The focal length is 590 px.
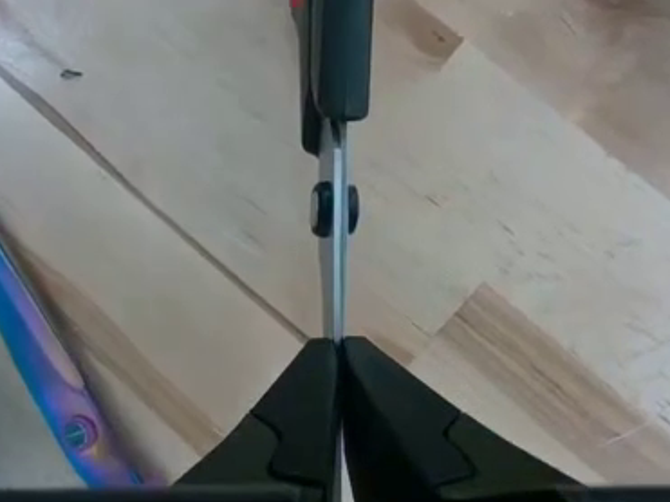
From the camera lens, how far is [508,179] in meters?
0.153

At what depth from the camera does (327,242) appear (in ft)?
0.377

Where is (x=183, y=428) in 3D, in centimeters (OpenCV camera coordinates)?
(-4.3, 5.0, 16.2)

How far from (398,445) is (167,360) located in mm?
108

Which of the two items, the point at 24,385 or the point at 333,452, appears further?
the point at 24,385

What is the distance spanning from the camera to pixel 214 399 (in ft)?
0.528

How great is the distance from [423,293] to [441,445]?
8.9 centimetres

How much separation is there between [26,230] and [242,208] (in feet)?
0.216

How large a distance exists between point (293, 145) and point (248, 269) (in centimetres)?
3.6

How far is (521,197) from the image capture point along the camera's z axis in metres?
0.153

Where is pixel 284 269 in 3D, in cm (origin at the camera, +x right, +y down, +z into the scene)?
(-1.4, 0.5, 15.9)

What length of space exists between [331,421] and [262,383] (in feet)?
0.297

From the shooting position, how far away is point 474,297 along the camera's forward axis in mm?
154

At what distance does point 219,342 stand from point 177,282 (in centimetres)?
2.0

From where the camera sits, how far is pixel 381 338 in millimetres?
156

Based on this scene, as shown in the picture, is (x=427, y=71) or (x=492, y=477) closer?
(x=492, y=477)

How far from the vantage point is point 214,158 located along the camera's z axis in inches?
6.32

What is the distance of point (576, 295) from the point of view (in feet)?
0.497

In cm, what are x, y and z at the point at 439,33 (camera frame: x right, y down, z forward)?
(2.6, -5.6, 15.4)

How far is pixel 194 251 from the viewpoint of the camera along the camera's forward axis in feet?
0.529

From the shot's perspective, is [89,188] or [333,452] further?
[89,188]
